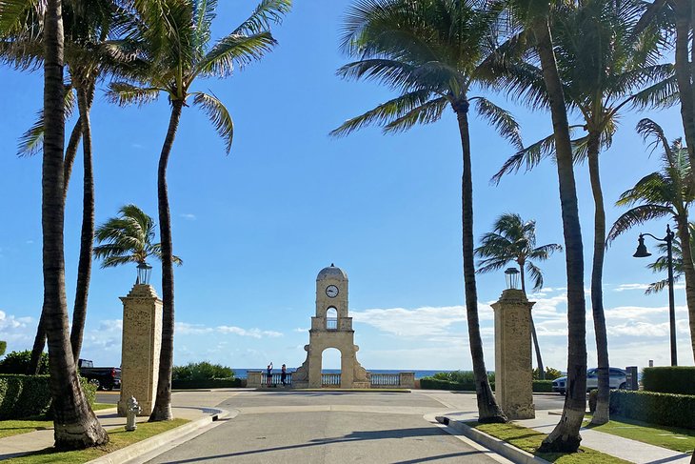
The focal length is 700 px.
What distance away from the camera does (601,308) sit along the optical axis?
20156mm

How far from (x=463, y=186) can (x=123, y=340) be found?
11.1m

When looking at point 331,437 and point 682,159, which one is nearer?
point 331,437

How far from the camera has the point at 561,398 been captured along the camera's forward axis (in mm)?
36344

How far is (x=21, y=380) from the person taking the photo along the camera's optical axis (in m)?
19.0

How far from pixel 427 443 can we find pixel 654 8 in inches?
410

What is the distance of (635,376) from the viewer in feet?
78.8

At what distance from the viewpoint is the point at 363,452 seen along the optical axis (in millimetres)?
13625

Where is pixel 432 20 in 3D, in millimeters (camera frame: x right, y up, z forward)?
(2234, 5542, 18453)

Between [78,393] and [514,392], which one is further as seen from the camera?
[514,392]

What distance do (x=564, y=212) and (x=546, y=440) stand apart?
435 cm

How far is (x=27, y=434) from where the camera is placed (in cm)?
1520

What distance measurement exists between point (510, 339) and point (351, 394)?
17706 millimetres

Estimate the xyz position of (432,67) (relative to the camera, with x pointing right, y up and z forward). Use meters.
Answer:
(2.14, 4.13, 17.66)

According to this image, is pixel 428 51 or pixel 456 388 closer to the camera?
pixel 428 51

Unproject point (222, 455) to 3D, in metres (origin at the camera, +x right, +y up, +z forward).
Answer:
(-2.30, -4.12, 12.95)

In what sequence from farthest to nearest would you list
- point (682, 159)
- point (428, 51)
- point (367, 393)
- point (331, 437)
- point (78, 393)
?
point (367, 393) > point (682, 159) > point (428, 51) > point (331, 437) > point (78, 393)

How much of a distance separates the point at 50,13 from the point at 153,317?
415 inches

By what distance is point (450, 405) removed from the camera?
29.1 meters

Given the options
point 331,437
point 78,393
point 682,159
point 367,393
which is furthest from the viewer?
point 367,393

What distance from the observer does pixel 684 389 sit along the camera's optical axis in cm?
2123

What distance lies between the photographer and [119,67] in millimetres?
18391

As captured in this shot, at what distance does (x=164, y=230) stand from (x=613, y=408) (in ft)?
49.5
